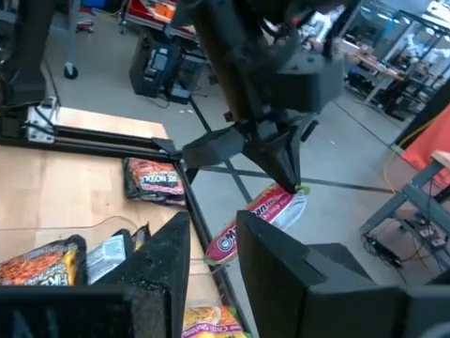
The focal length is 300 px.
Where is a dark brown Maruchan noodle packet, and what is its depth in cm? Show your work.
Position in the image: (153, 179)
Edges: (125, 177), (183, 187)
Span in pixels = sqrt((183 - 125)^2 + (187 - 177)^2) = 59 px
Actual span ≈ 12.9 cm
Distance from the camera = focal length * actual span / span in pixels = 300 * 12.9 / 59 = 65.6 cm
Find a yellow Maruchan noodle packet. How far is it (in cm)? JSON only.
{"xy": [209, 320], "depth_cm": 43.5}
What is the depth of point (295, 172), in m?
0.311
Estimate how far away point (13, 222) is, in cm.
49.4
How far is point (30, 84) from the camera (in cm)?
54.3
